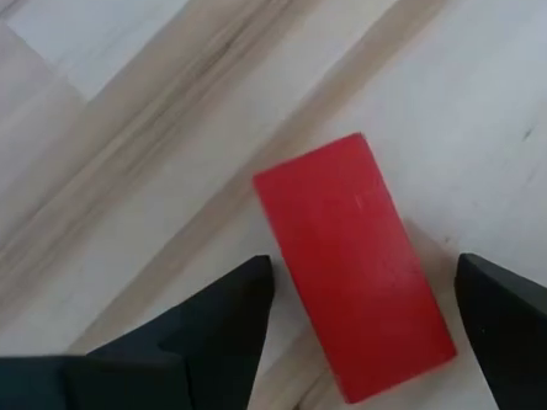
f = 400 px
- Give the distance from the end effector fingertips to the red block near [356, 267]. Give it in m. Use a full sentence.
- The separation between the fingertips and the red block near [356, 267] measures 0.031 meters.
